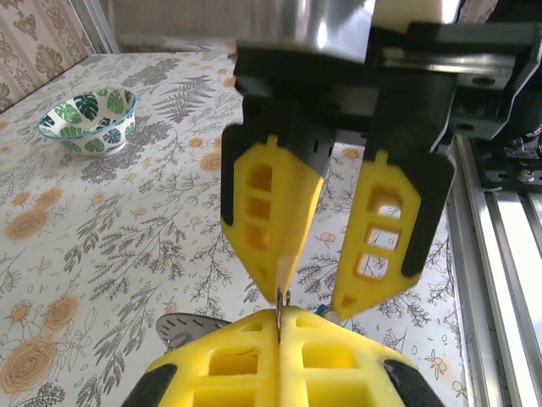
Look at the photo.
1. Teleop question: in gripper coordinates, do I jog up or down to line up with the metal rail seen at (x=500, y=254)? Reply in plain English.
For pointing at the metal rail seen at (x=500, y=254), the required vertical shift in the tool frame is down.
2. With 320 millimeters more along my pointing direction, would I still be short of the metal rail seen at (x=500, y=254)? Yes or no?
no
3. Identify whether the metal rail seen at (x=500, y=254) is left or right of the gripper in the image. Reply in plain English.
In this image, the metal rail seen at (x=500, y=254) sits on the gripper's right.
